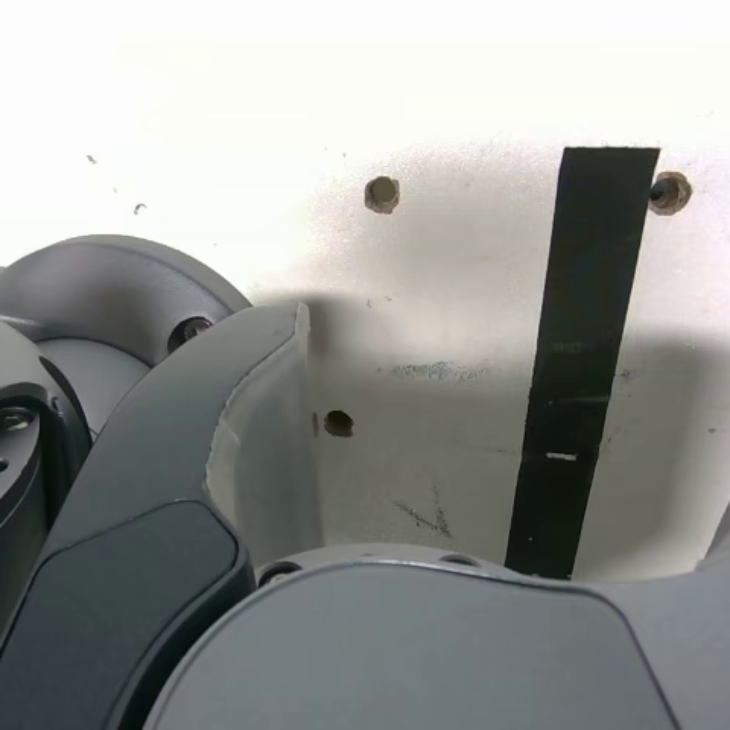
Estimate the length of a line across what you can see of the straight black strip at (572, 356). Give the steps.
True size ≈ 2.0 cm
Edge pixels: (537, 350), (616, 365)
Size in the image = √((616 − 537)² + (365 − 350)²) = 80 px
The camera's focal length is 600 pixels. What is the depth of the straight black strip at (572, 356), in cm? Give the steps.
Distance from the camera = focal length × true size ÷ size in the image = 600 × 2.0 ÷ 80 = 15.0 cm
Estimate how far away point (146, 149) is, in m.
0.154
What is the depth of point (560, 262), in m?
0.144
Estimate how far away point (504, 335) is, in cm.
15.4
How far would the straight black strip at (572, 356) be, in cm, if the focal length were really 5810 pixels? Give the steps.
Distance from the camera = focal length × true size ÷ size in the image = 5810 × 2.0 ÷ 80 = 145.2 cm
